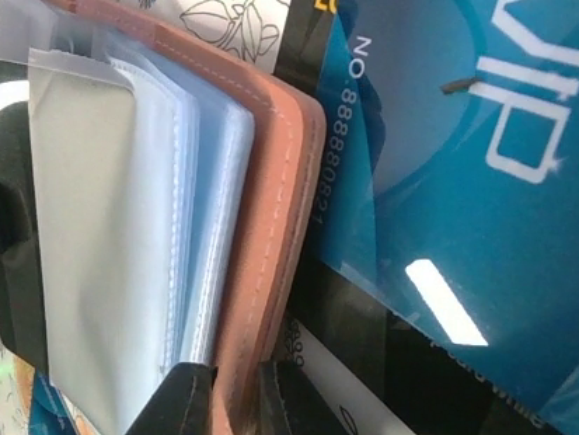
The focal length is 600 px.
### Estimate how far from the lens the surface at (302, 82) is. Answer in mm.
Approximately 90 millimeters

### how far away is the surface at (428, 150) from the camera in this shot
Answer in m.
Approximately 0.073 meters

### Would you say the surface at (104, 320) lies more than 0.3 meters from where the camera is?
Nope

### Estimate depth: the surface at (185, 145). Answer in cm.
Approximately 9.1 centimeters

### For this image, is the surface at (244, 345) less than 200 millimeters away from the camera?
Yep

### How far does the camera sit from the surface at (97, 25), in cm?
Approximately 12.3 centimeters

